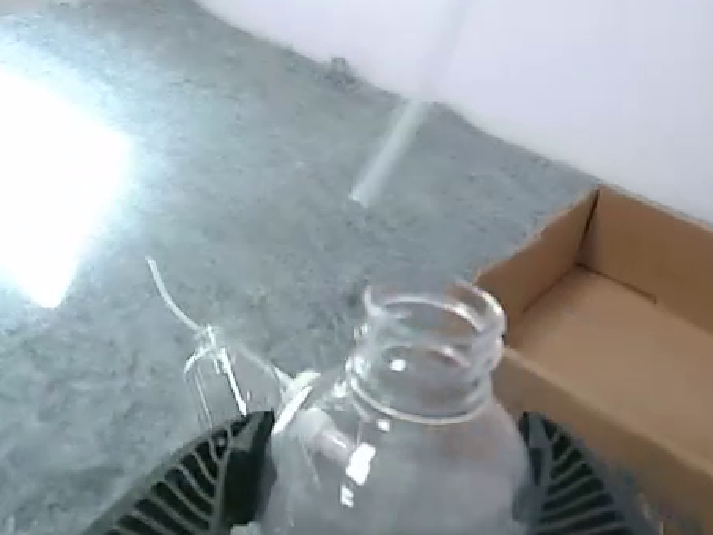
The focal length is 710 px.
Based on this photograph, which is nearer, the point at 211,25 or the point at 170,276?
the point at 170,276

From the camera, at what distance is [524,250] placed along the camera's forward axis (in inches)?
13.83

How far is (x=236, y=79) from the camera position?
23.64 inches

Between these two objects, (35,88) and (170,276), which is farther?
(35,88)

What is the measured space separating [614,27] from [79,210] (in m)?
0.36

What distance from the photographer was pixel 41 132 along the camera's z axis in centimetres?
49.8

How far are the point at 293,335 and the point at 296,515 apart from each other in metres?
0.25

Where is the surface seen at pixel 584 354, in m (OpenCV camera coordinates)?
(0.117, 0.045, 0.363)

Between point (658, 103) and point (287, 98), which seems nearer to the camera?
point (658, 103)

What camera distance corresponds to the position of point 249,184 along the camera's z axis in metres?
0.47

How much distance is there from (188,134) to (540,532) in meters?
0.47

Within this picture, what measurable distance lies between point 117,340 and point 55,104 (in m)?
0.27

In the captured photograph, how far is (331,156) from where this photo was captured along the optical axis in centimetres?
50.8

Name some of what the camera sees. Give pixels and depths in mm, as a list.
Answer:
- bottle (387, 475): 109 mm

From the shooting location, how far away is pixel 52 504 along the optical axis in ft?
0.90

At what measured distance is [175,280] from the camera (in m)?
0.39

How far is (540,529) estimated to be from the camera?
0.10 metres

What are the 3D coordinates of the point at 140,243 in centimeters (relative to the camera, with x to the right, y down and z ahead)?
(-12.4, -1.4, 41.1)
